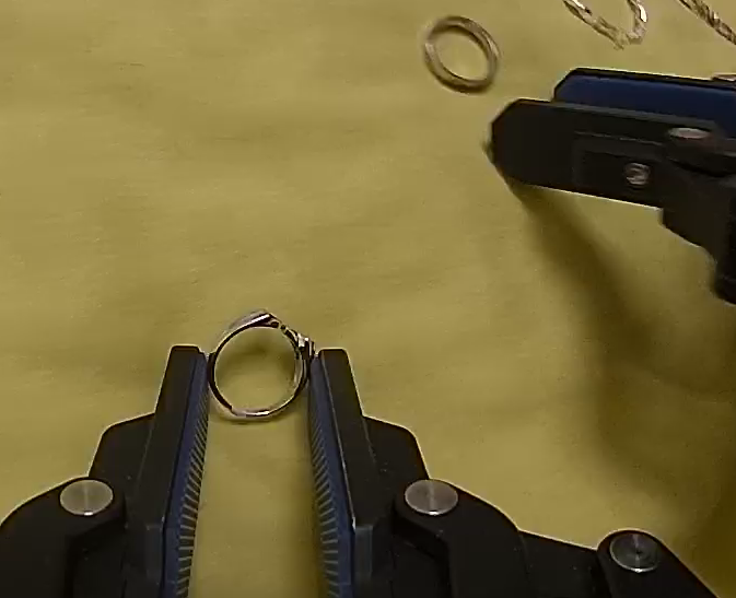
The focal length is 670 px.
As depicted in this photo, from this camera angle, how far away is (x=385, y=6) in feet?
0.54

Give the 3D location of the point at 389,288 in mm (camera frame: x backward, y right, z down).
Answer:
(-137, 4, -2)

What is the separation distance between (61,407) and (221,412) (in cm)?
2.9

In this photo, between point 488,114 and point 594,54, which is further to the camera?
point 594,54

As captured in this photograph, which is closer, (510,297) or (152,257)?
(152,257)

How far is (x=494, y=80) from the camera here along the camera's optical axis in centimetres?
16.8

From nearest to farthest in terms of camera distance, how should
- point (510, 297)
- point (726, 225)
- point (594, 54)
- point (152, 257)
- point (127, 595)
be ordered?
1. point (127, 595)
2. point (726, 225)
3. point (152, 257)
4. point (510, 297)
5. point (594, 54)

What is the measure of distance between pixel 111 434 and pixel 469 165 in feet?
0.33

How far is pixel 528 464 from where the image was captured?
0.13m

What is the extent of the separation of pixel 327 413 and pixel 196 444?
2.4cm

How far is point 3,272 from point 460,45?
0.12 metres

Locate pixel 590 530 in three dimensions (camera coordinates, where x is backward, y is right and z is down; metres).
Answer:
(-0.133, 0.048, 0.050)

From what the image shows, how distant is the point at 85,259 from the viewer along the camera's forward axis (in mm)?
118

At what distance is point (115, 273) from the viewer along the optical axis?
11.9cm

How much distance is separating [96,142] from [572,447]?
0.389 feet

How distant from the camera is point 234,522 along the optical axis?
11.2 centimetres

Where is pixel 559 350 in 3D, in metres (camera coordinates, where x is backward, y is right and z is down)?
(-0.145, 0.043, 0.012)

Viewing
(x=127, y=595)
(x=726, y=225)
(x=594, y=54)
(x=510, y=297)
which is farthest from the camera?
(x=594, y=54)

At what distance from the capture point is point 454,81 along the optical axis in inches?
6.36

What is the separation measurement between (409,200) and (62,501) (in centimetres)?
9.7

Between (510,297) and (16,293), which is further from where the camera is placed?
(510,297)

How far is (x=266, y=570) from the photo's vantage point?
0.365 feet

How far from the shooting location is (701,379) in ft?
0.51
